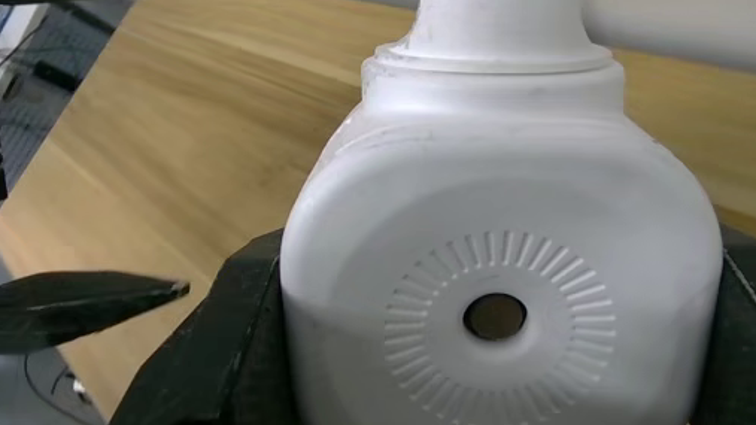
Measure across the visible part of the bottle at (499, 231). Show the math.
True size ≈ 5.4 cm
Edge pixels: (285, 231), (717, 231)
Size in the image = 717 − 285 = 432 px
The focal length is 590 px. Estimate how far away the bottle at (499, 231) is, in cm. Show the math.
Distance = focal length × true size ÷ size in the image = 590 × 5.4 ÷ 432 = 7.4 cm
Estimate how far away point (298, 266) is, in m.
0.072
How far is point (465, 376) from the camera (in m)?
0.076
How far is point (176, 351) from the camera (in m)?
0.064
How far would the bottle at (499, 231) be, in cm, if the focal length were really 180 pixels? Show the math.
Distance = focal length × true size ÷ size in the image = 180 × 5.4 ÷ 432 = 2.3 cm
